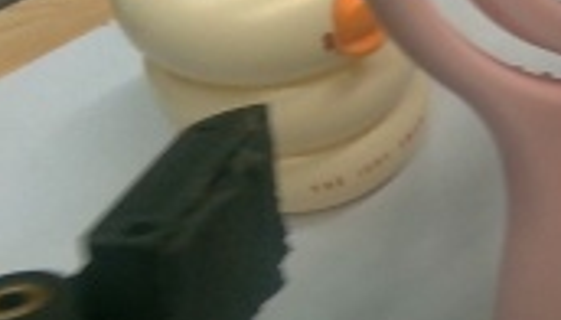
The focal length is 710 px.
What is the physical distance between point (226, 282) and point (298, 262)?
0.182m

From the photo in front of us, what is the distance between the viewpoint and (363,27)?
21.4 centimetres

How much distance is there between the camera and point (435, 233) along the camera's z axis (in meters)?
0.258

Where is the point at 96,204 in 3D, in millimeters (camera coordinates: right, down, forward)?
(-71, 17, 307)

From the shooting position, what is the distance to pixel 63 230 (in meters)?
0.301

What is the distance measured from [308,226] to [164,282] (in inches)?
7.95

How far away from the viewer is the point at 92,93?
35.7 cm

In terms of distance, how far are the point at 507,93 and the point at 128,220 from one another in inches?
1.84

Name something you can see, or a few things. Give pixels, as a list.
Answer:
- cream ring-shaped container (259, 1)

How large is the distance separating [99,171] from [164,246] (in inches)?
10.04

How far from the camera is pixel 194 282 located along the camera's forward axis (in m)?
0.076

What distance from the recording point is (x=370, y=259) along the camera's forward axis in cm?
25.7

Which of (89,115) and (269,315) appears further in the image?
(89,115)

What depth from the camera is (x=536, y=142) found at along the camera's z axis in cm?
8.8

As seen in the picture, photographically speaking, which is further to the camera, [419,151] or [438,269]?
[419,151]

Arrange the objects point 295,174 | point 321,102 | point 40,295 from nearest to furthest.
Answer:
1. point 40,295
2. point 321,102
3. point 295,174

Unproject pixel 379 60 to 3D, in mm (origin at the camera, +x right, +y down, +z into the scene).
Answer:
(34, -33, 235)

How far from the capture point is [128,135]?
1.088ft
